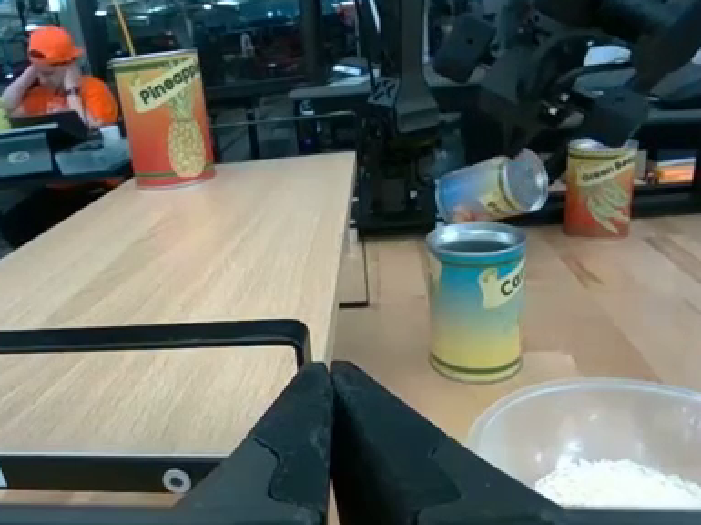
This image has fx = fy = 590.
The side of the gripper that the can at pixel <476, 257> is on is the right.
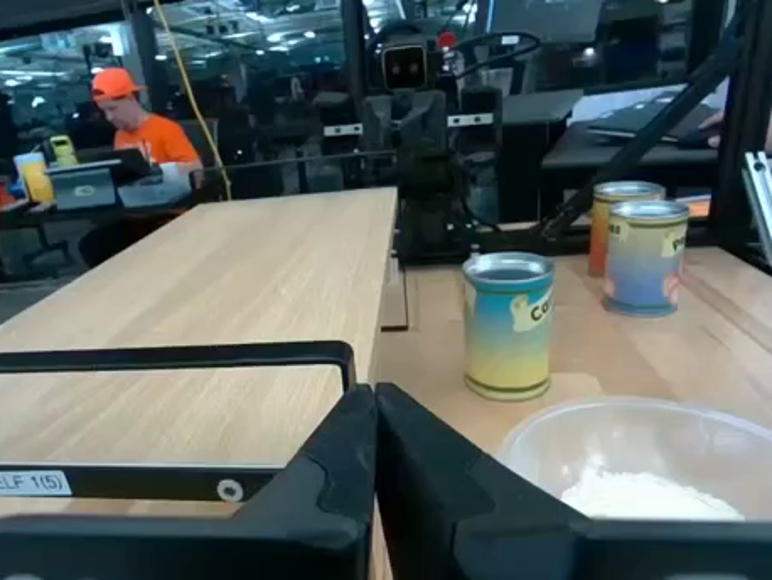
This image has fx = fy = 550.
The side of the gripper that the can at pixel <506, 277> is on is the right.
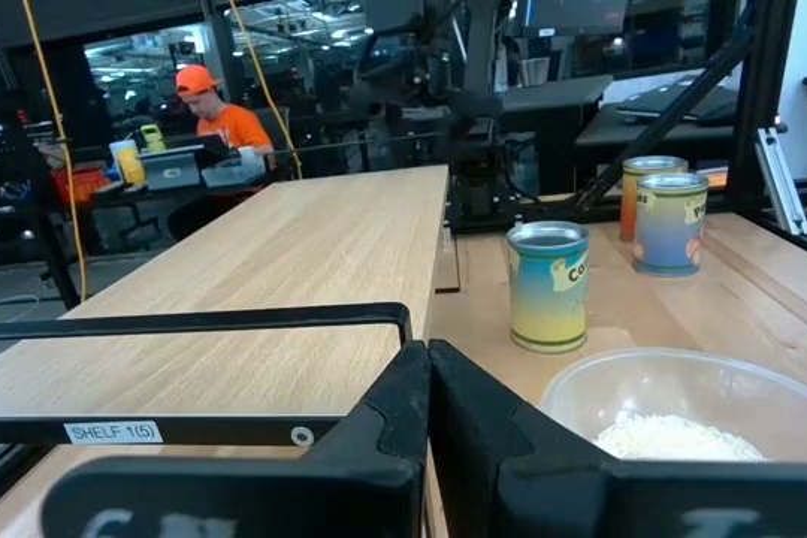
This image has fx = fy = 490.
The side of the gripper that the can at pixel <550, 241> is on is the right.
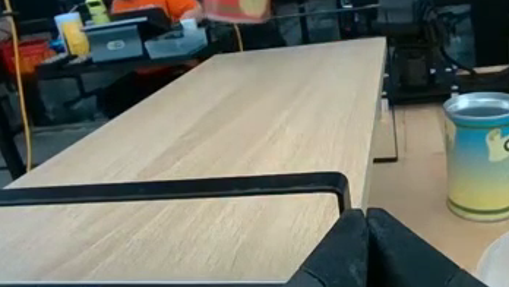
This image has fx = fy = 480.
The side of the gripper that the can at pixel <483, 114> is on is the right.
